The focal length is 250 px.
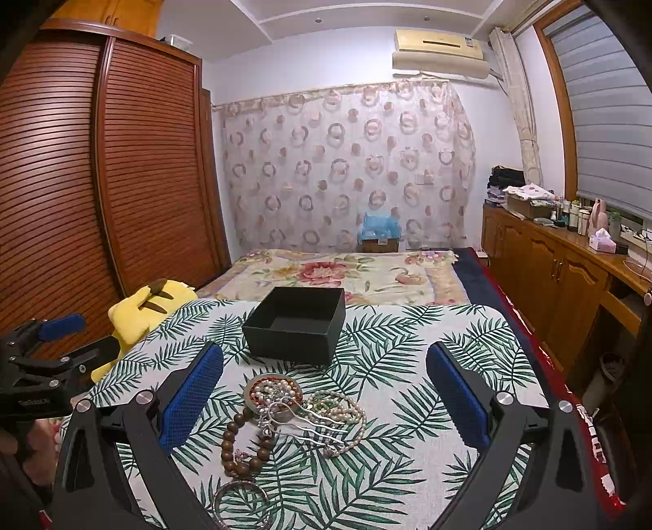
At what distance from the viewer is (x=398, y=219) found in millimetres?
2138

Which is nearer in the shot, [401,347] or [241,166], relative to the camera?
[401,347]

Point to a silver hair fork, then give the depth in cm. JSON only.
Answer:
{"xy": [309, 420], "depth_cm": 25.3}

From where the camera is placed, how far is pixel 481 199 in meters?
1.899

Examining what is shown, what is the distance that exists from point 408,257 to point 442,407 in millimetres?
1259

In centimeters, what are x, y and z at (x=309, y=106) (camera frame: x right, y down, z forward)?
(-13.6, -149.6, 185.9)

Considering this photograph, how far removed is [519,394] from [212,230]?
5.219 ft

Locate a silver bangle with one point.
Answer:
(241, 504)

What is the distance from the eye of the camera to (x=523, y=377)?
0.240 m

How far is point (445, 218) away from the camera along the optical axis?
79.33 inches

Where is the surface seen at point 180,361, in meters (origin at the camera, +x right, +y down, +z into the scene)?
(-0.243, 0.145, 0.355)

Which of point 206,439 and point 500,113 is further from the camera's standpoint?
point 500,113

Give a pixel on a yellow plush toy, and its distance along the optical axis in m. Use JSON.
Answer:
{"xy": [147, 306], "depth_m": 0.675}

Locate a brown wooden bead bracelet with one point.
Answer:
[244, 446]

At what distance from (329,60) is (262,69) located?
654mm

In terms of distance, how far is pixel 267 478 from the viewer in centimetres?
18.3

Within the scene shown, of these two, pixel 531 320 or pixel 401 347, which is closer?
pixel 401 347

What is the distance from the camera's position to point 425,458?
18.6cm

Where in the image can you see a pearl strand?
(346, 412)

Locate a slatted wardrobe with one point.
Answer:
(102, 183)

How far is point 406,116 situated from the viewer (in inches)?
69.23

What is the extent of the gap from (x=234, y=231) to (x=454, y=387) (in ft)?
8.545

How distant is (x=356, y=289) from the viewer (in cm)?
116.0
